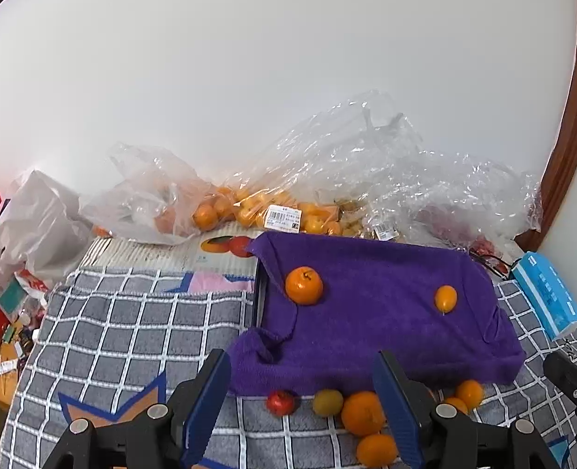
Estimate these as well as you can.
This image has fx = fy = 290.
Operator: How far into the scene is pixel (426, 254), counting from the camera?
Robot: 39.2 centimeters
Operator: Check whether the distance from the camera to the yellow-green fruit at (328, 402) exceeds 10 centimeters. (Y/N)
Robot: Y
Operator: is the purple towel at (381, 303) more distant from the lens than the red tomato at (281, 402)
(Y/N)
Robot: Y
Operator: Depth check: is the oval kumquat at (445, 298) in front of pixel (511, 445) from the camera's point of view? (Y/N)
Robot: N
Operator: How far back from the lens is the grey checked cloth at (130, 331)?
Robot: 27.3 centimeters
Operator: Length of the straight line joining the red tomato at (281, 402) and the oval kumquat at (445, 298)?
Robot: 24.4 centimeters
